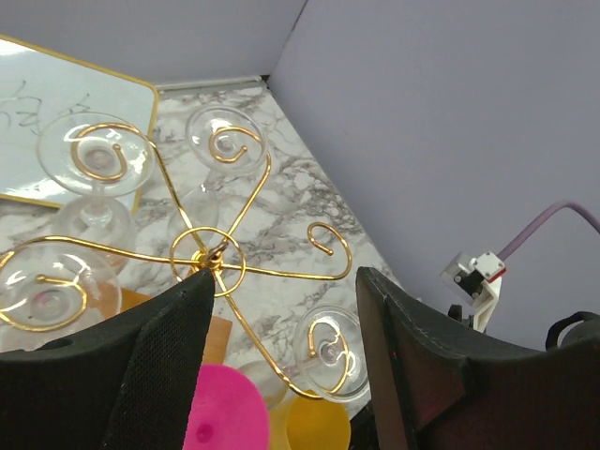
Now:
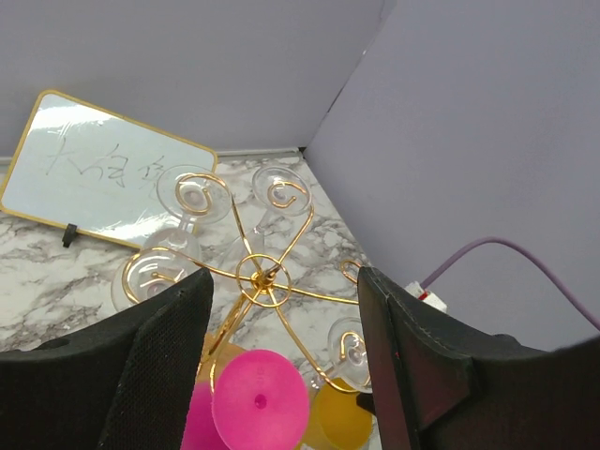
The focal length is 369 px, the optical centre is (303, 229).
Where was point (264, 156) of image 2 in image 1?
[221, 87]
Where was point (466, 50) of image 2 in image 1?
out of view
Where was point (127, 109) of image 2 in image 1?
[32, 32]
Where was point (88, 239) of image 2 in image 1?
[9, 204]
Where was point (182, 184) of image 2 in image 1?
[81, 140]
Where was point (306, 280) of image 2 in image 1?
[276, 230]
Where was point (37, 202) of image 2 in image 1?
out of view
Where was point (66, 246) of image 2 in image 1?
out of view
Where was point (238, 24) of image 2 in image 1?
out of view
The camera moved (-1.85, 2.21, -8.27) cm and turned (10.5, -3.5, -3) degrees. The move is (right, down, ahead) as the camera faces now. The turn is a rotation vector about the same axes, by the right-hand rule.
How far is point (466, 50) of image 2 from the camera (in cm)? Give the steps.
Same point in image 1: out of view, so can't triangulate
Depth ≈ 69.2 cm
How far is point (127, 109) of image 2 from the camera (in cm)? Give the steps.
Same point in image 1: (32, 32)
Lens distortion: small
Without the rotation = (32, 32) rotated by (-10.5, 3.5, 3) degrees = (91, 106)
Shift in x = 91 - 127 = -36 px
Pixels from centre = 91 - 303 = -212 px
Depth = (focal length * move right - pixels from centre * move ahead) / shift = (369 * (-1.85) - (-212) * (-8.27)) / (-36) = (-682.65 - 1753.24) / (-36) = -2435.89 / (-36) = 67.7 cm
